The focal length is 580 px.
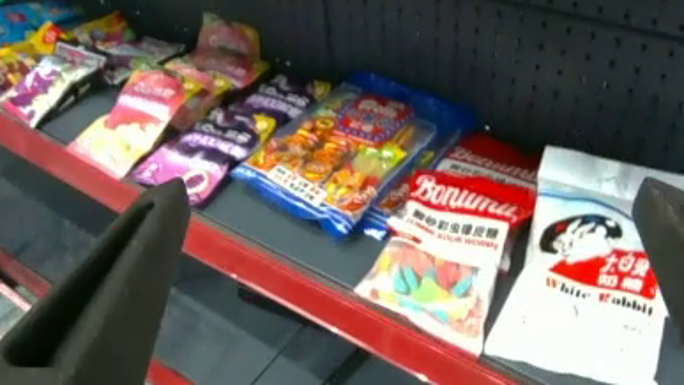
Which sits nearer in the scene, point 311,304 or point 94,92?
point 311,304

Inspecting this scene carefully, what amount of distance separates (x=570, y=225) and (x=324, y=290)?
0.233m

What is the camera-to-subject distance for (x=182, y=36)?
0.957m

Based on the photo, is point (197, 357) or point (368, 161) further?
point (197, 357)

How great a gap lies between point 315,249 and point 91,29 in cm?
63.5

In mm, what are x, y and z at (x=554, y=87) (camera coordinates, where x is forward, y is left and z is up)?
(624, -229, 112)

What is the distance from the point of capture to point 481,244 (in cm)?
52.5

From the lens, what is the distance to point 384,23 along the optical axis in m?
0.706

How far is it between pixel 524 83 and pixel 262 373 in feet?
1.997

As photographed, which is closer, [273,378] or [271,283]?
[271,283]

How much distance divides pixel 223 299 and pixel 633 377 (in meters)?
0.753

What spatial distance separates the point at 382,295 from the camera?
52.4 cm

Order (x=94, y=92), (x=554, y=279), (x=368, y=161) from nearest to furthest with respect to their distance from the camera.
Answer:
(x=554, y=279)
(x=368, y=161)
(x=94, y=92)

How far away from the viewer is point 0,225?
4.148 feet

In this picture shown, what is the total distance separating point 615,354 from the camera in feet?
1.499

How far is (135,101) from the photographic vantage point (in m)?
0.760

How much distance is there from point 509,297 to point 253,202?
287 mm

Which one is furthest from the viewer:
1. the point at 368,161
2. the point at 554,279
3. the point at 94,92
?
the point at 94,92

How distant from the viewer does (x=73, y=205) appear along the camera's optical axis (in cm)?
128.0

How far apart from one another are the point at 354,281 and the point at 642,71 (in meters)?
0.344

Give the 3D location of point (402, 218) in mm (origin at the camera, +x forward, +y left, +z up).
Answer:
(576, -61, -26)

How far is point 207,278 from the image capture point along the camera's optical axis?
1.093 meters

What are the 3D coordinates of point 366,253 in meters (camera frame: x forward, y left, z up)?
(0.573, -0.026, -0.060)
